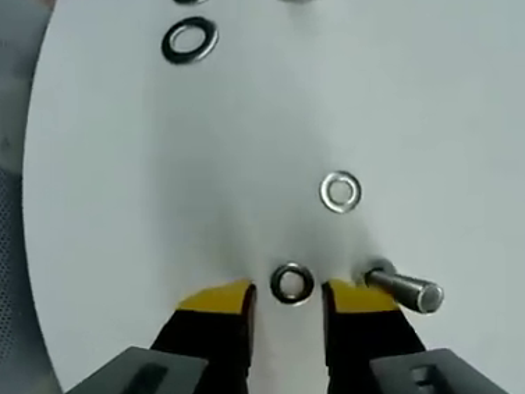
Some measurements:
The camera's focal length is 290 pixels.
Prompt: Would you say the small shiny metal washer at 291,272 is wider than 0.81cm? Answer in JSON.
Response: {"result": true}

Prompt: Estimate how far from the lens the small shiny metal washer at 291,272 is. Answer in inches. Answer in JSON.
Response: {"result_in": 5.0}

